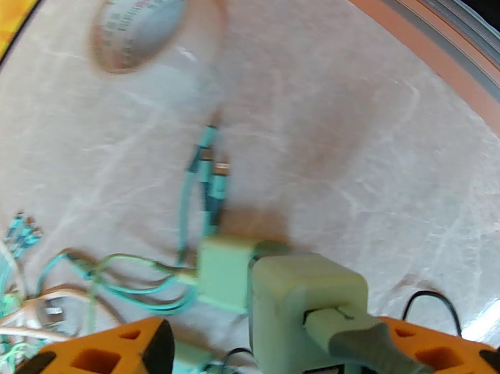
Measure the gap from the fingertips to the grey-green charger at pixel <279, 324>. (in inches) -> Around 0.3 in, I'd say.
